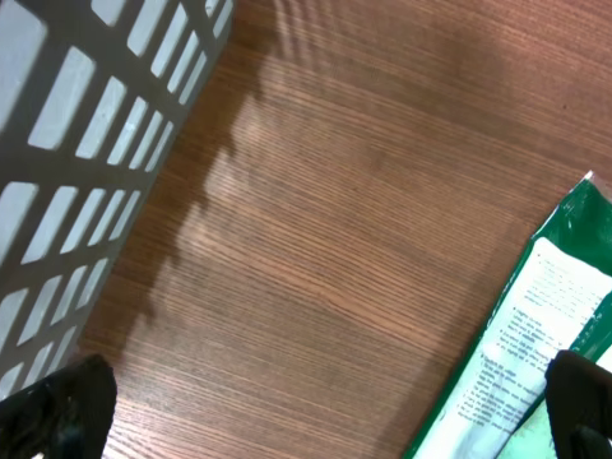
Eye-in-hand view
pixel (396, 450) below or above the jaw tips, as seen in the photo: Below.
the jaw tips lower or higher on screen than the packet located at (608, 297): Lower.
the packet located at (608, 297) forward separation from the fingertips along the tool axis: 132 millimetres.
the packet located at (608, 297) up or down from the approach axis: Down.
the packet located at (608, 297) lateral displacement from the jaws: Right: 165 millimetres.
